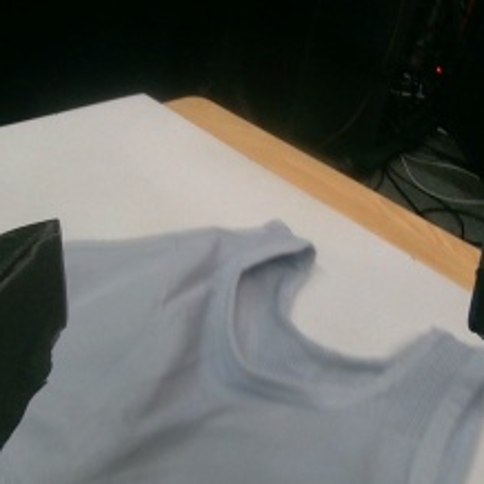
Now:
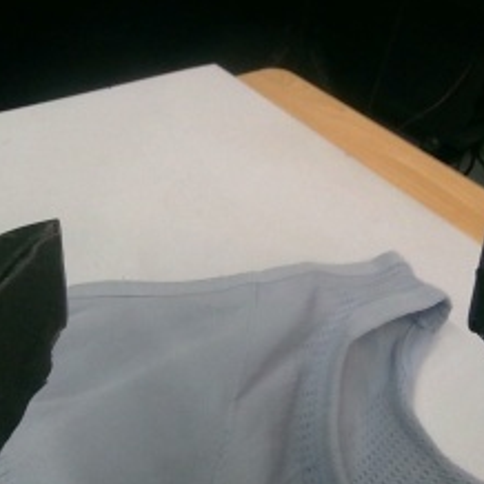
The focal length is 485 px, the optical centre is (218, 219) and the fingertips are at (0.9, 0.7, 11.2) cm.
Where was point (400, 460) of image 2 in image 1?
[278, 344]
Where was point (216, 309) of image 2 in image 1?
[147, 253]
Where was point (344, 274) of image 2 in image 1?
[240, 232]
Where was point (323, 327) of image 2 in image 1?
[224, 265]
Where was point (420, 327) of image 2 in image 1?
[297, 269]
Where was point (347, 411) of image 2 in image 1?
[242, 318]
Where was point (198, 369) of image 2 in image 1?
[137, 288]
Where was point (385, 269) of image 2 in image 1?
[270, 229]
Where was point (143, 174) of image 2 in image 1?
[89, 178]
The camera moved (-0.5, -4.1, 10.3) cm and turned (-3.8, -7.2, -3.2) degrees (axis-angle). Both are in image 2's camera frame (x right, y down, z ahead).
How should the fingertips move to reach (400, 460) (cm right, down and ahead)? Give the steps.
In image 1: (278, 344)
Lens distortion: small
With the camera's turn undone = (278, 344) rotated by (3.8, 7.2, 3.2) degrees = (333, 318)
Shift in y = 318 − 460 = -142 px
Pixels from centre = 318 − 219 = 99 px
Depth = (focal length × move down − pixels from centre × move ahead) / shift = (485 × (-4.1) − 99 × 10.3) / (-142) = (-1988.5 − 1019.7) / (-142) = -3008.2 / (-142) = 21.2 cm
Right of the camera ≈ 8.0 cm
Down from the camera ≈ 10.7 cm
Offset = (right, down, depth) − fingertips = (8.0, 10.7, 21.2) − (0.9, 0.7, 11.2) = (7.1, 10.0, 10.0) cm
Would closing now pinch that exact spot? no
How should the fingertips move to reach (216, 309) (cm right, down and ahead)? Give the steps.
In image 1: (147, 253)
Lens distortion: small
With the camera's turn undone = (147, 253) rotated by (3.8, 7.2, 3.2) degrees = (208, 218)
Shift in y = 218 − 309 = -91 px
Pixels from centre = 218 − 219 = -1 px
Depth = (focal length × move down − pixels from centre × move ahead) / shift = (485 × (-4.1) − (-1) × 10.3) / (-91) = (-1988.5 − (-10.3)) / (-91) = -1978.2 / (-91) = 21.7 cm
Right of the camera = (x − centre x) × depth / focal length = (216 − 218) × 21.7 / 485 = -0.1 cm
Down from the camera = (y − centre y) × depth / focal length = (309 − 219) × 21.7 / 485 = 4.0 cm
Offset = (right, down, depth) − fingertips = (-0.1, 4.0, 21.7) − (0.9, 0.7, 11.2) = (-1.0, 3.3, 10.5) cm
Would closing now pinch that exact spot? no
